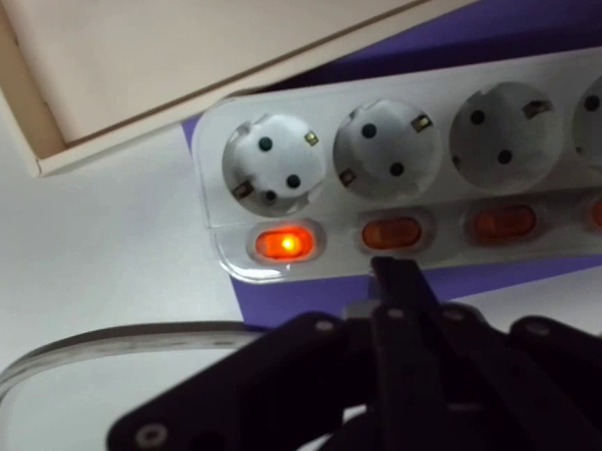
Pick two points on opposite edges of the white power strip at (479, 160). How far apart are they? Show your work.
Physical size ≈ 7.2 cm
Edges: (467, 66), (493, 261)
Size in the image = √((493 - 467)² + (261 - 66)²) = 197 px
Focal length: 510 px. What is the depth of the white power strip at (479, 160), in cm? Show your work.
Distance = focal length × physical size / size in the image = 510 × 7.2 / 197 = 18.6 cm
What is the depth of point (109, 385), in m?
0.262
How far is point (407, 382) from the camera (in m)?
0.094
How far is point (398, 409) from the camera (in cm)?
8.6
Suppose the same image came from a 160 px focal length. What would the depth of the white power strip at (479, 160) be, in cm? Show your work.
Distance = focal length × physical size / size in the image = 160 × 7.2 / 197 = 5.8 cm
